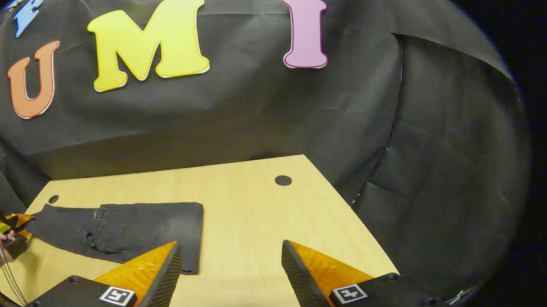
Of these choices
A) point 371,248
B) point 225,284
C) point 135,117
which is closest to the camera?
point 225,284

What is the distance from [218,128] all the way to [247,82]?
0.19 metres

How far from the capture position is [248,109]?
60.3cm

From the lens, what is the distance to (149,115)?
1.680 ft

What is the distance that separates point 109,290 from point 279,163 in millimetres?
681

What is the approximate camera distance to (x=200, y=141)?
61.0cm

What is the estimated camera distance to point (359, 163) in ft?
2.84

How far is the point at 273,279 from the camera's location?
0.32m

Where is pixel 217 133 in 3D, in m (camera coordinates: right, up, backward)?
(-0.173, 0.074, -0.613)

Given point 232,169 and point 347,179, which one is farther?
point 347,179

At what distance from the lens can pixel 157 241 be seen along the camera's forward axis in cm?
34.8

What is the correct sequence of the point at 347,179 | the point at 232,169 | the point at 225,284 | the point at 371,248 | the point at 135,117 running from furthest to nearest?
the point at 347,179, the point at 232,169, the point at 135,117, the point at 371,248, the point at 225,284

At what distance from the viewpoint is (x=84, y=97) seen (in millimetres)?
403

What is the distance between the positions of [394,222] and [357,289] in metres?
0.95

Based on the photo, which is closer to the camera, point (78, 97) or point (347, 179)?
point (78, 97)

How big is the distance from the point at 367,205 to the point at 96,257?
43.45 inches

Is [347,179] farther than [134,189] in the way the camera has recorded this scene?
Yes

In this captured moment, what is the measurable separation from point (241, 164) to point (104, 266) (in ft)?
1.83

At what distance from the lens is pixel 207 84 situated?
526 millimetres

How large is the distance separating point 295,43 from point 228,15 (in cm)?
21.8

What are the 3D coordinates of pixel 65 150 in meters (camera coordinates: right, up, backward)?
(-0.750, 0.029, -0.440)

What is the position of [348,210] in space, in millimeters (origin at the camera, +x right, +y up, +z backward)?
(215, -172, -512)

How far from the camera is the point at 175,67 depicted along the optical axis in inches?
18.59
